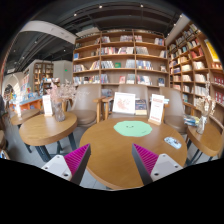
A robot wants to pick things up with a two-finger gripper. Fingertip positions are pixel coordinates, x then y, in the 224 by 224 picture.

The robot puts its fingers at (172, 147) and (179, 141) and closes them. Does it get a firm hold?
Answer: Yes

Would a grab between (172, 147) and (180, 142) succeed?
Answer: Yes

